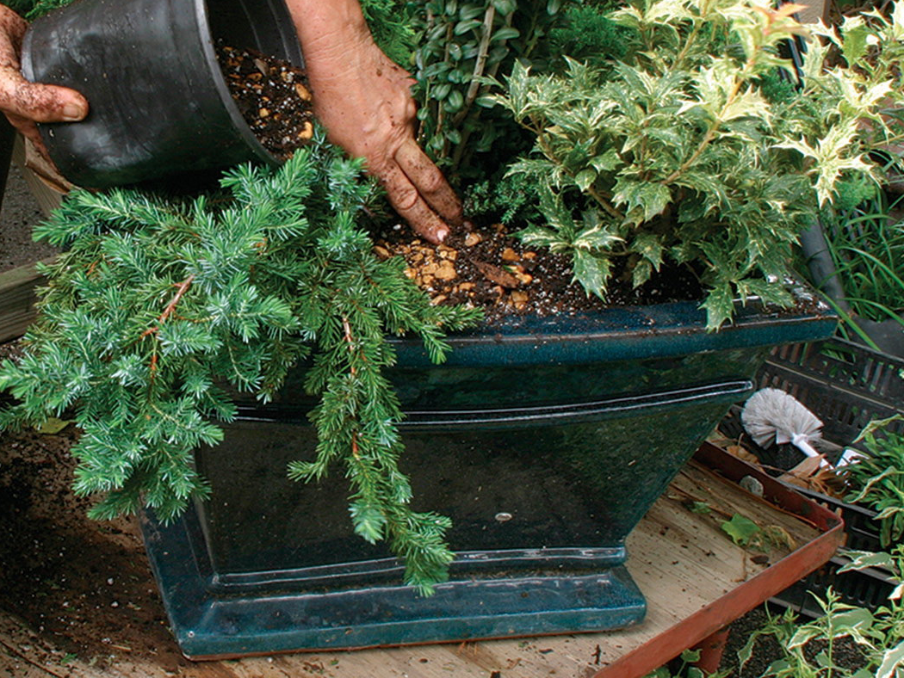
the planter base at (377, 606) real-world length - 360 millimeters
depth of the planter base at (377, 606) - 972 millimeters
